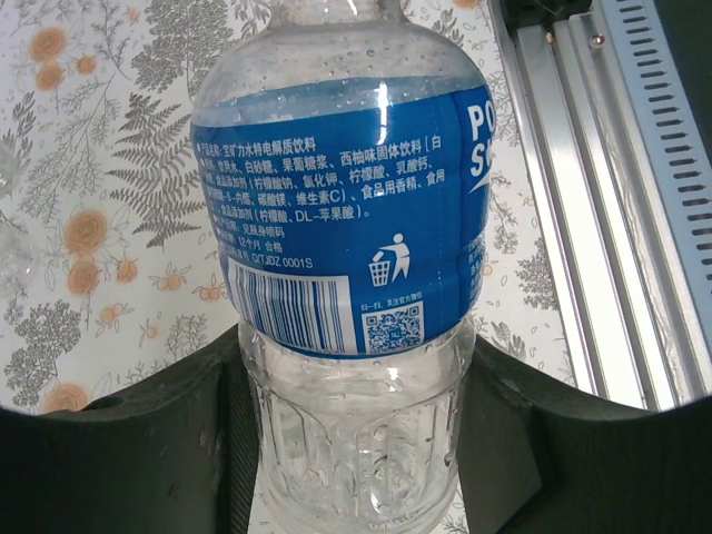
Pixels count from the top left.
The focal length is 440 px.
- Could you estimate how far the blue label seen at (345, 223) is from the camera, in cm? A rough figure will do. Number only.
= 7
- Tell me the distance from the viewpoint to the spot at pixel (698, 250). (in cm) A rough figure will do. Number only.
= 31
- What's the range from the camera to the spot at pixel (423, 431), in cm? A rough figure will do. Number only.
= 9
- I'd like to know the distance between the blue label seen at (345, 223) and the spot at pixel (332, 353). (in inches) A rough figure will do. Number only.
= 1
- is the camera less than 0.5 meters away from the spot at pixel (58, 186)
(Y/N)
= Y
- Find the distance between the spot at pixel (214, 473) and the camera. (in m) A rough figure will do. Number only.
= 0.09
